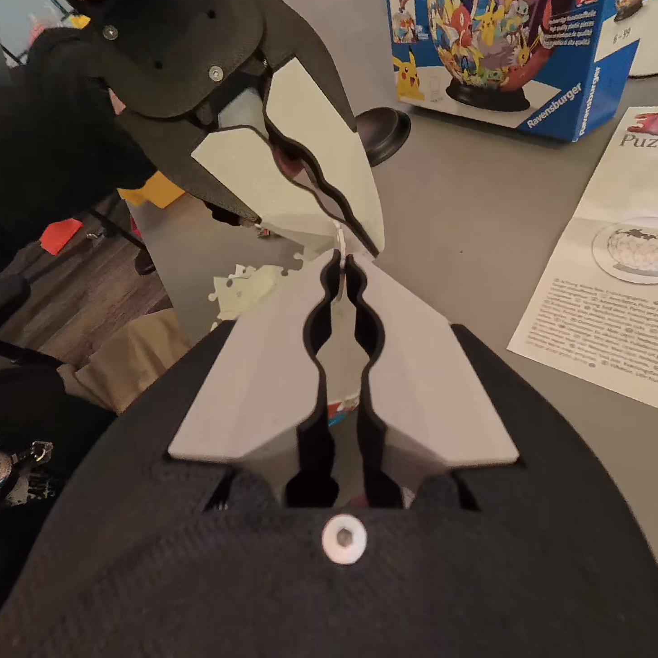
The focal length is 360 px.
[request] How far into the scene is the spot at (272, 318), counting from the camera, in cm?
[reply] 9.8
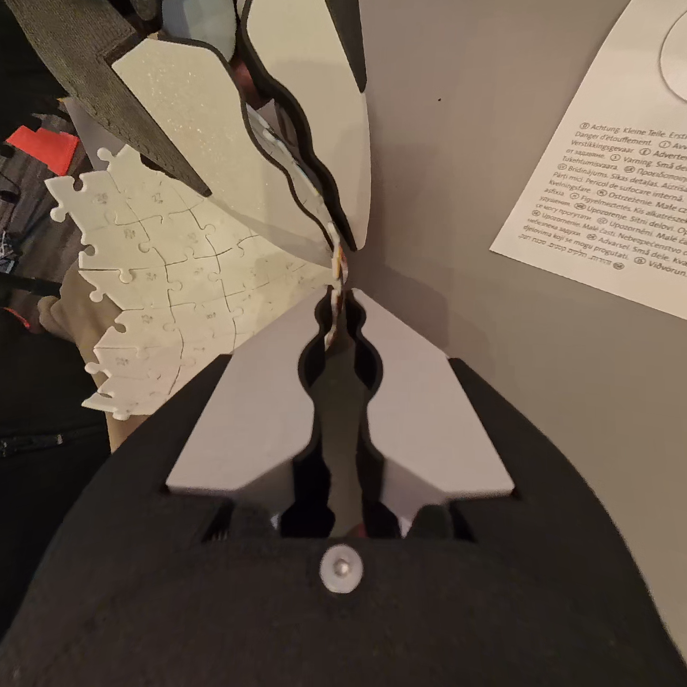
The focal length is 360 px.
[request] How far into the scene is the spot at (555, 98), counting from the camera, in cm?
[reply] 13.6
